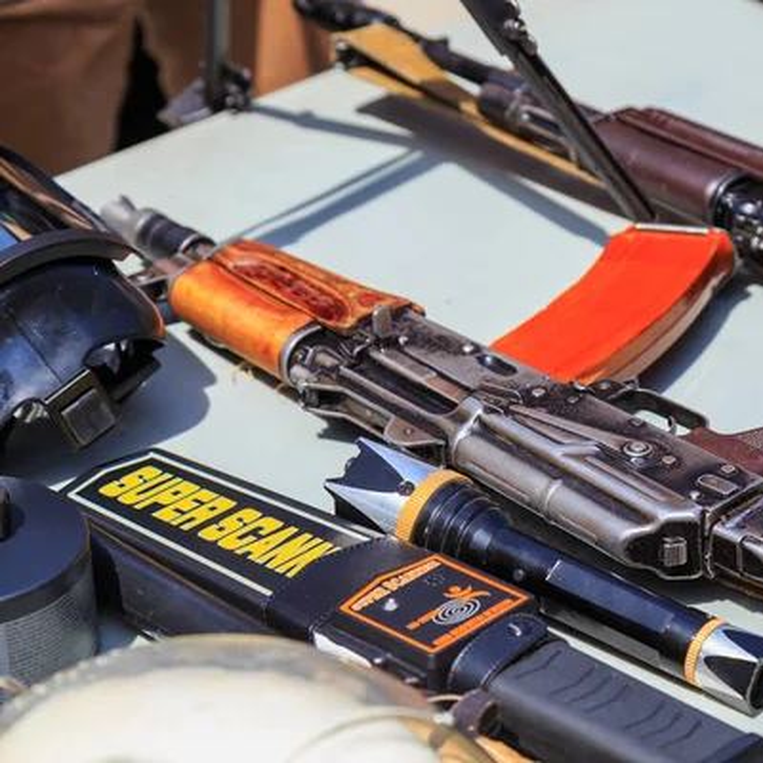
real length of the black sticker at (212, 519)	15 centimetres.
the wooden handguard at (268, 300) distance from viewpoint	142 centimetres.
